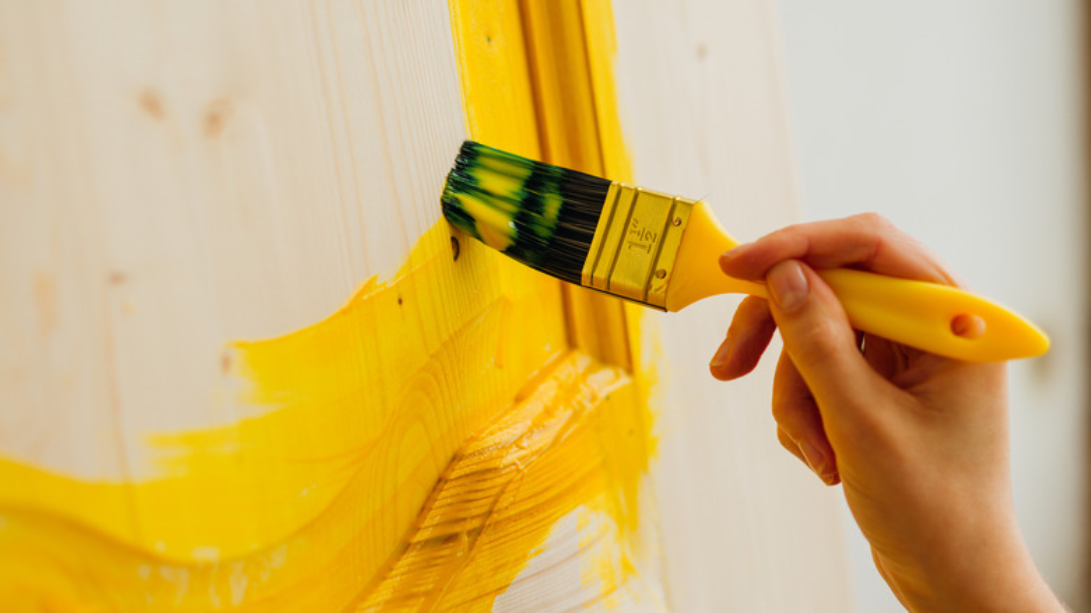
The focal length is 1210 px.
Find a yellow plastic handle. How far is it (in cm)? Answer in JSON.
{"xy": [866, 301], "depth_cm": 37.8}
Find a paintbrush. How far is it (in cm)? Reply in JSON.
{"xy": [690, 251], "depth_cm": 40.0}
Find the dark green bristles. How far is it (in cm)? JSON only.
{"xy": [525, 207], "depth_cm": 40.8}
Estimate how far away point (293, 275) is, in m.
0.351
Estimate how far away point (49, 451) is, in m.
0.290
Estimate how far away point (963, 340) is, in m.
0.363
